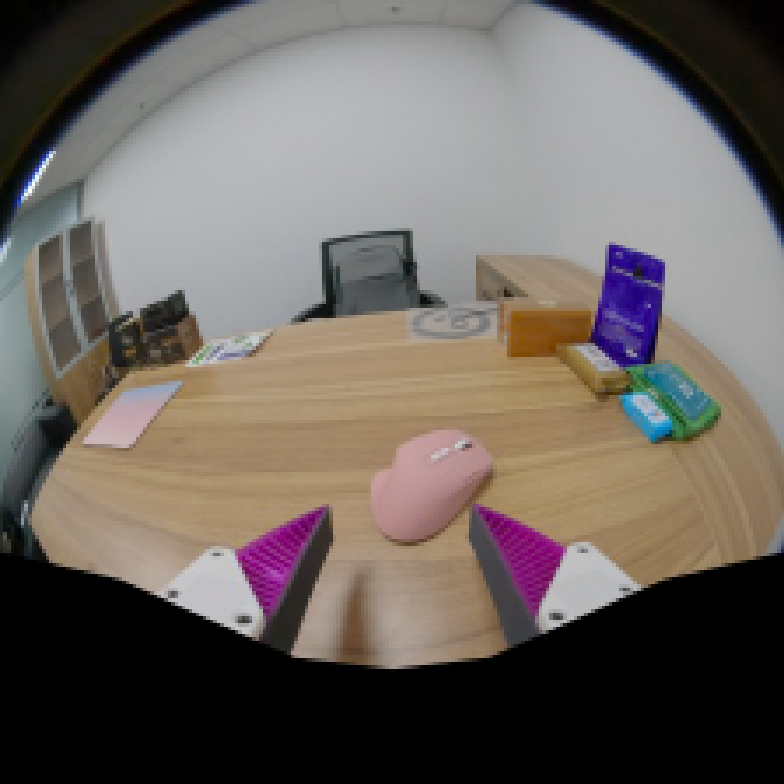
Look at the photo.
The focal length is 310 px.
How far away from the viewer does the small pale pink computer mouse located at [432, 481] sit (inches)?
Looks like 9.1 inches.

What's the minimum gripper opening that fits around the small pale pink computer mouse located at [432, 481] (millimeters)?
I'd put it at 72 millimeters.

